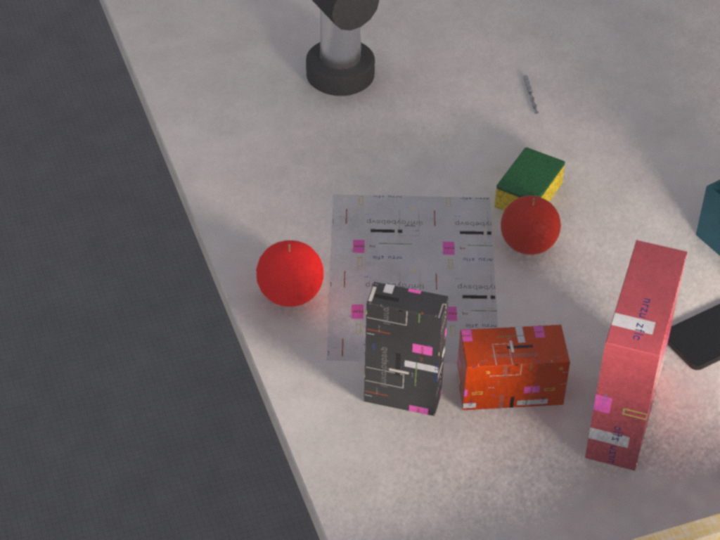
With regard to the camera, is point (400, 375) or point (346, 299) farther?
point (346, 299)

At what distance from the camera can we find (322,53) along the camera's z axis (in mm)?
2349

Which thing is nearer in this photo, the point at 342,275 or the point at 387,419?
the point at 387,419

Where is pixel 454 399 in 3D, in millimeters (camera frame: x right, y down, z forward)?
(112, 154, 1966)

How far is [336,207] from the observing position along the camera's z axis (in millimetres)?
2198

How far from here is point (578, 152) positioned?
2284 mm

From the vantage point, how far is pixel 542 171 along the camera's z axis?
2195 millimetres

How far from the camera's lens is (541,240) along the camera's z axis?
2.098 metres

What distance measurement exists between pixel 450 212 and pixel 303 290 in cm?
27.3

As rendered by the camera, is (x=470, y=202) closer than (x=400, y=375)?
No

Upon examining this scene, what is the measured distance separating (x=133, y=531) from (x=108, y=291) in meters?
0.537

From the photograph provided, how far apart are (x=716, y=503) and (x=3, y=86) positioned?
2.015 meters

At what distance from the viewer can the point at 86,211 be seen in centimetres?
314.3

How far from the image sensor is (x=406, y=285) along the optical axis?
2.098 meters

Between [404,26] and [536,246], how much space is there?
0.529 m

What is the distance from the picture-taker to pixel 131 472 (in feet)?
8.884

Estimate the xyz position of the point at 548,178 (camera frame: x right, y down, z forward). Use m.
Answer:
(0.248, -0.121, 2.186)
